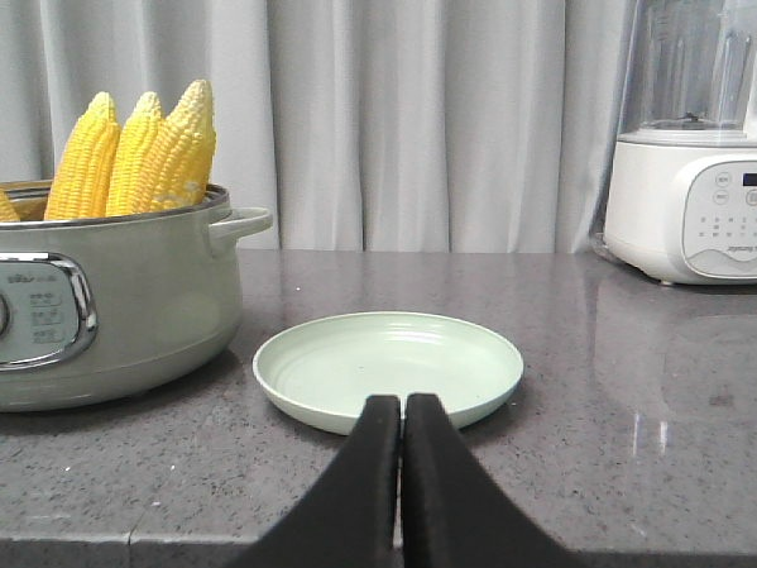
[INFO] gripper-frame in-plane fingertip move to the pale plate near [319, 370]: 6.3 cm left, 16.6 cm down
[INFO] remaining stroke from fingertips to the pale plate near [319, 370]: 32.9 cm
